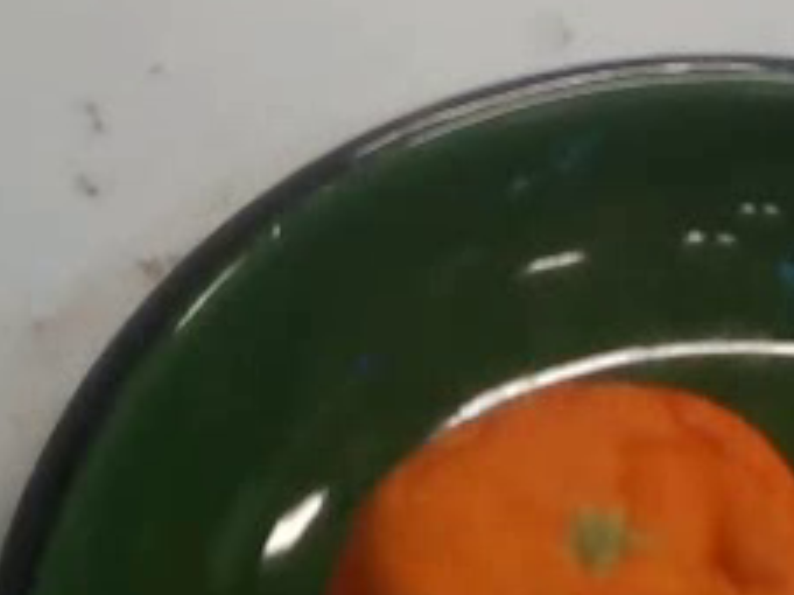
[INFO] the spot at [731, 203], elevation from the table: 0.018 m.
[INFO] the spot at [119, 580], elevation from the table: 0.022 m.
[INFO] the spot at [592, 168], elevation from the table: 0.023 m.
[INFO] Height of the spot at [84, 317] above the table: 0.000 m.
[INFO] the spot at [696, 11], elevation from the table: 0.000 m.
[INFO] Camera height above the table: 0.239 m.
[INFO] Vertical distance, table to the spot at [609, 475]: 0.048 m.
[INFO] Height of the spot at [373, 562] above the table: 0.043 m.
